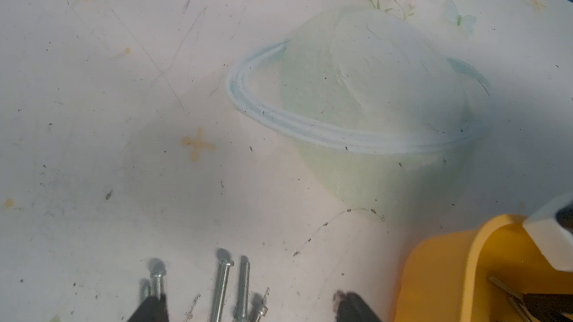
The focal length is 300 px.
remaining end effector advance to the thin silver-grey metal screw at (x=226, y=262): 0.070 m
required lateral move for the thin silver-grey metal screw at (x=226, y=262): left
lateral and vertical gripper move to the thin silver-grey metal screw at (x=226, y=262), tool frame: left 0.015 m, down 0.067 m
